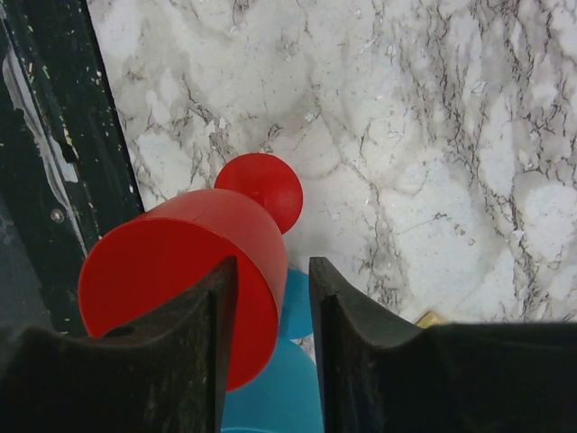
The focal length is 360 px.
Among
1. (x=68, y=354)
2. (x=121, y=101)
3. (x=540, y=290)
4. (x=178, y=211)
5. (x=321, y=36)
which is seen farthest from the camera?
(x=540, y=290)

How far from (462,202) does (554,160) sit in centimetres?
7.1

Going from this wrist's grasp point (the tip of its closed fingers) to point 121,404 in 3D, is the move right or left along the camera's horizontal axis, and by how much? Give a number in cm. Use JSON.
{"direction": "left", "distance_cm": 1.7}

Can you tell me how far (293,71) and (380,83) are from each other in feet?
0.209

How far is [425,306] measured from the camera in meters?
0.316

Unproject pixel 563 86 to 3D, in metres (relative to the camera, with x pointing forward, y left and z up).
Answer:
(0.247, -0.192, 0.093)

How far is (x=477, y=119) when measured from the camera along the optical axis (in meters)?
0.260

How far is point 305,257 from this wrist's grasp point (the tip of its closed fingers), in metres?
0.163

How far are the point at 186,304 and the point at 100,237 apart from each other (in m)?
0.273

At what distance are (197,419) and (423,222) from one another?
0.822 feet

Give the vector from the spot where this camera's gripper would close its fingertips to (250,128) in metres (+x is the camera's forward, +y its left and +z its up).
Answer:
(0.127, 0.024, 0.088)

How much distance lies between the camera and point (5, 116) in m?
0.287

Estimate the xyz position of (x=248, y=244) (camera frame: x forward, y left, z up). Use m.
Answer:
(0.136, 0.016, -0.010)

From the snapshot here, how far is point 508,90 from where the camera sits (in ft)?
0.825

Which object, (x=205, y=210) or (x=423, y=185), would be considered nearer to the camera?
(x=205, y=210)

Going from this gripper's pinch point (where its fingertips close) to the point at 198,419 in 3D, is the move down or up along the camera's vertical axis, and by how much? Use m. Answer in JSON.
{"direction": "down", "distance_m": 0.028}

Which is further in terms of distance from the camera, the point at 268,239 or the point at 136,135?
the point at 136,135

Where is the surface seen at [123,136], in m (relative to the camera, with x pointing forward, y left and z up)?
(0.288, 0.136, 0.066)

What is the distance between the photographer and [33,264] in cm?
33.4

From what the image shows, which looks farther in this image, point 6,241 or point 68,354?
point 6,241

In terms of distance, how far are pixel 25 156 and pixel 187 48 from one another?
17.0 centimetres

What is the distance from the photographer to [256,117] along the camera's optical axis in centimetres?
27.3

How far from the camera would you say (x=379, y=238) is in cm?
29.9

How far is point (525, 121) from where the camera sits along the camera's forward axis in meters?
0.257

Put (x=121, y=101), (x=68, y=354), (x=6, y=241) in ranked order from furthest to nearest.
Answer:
1. (x=6, y=241)
2. (x=121, y=101)
3. (x=68, y=354)

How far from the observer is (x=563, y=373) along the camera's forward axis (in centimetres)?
3.2

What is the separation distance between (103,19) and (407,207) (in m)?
0.272
